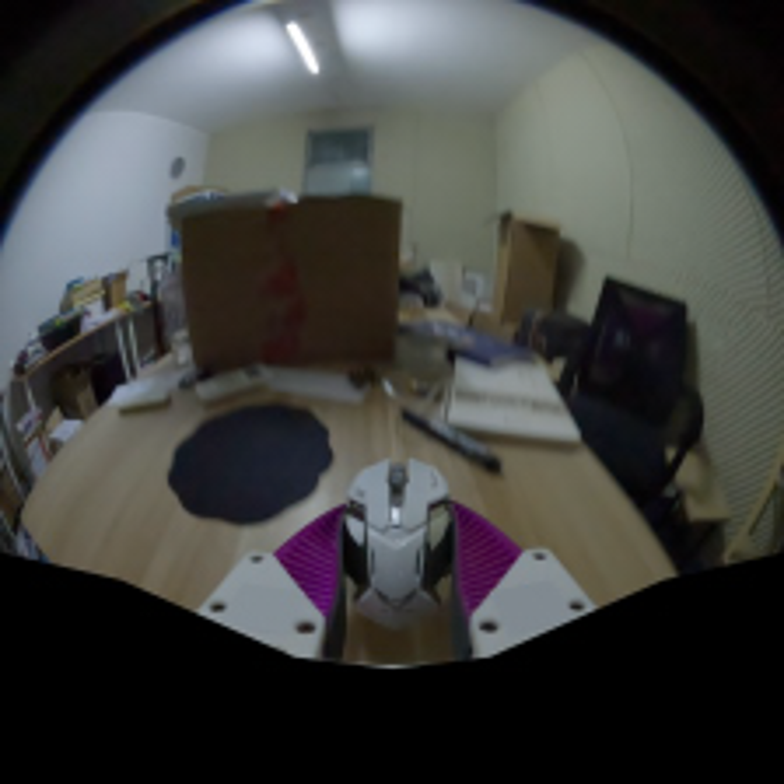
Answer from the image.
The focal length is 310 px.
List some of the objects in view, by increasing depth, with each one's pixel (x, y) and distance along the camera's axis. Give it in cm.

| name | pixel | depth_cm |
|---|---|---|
| black mouse pad | [253, 463] | 30.1 |
| black marker pen | [474, 449] | 31.4 |
| open notebook | [516, 400] | 41.5 |
| brown cardboard box | [313, 281] | 50.1 |
| brown cardboard box | [526, 250] | 177.8 |
| brown cardboard box | [484, 323] | 236.5 |

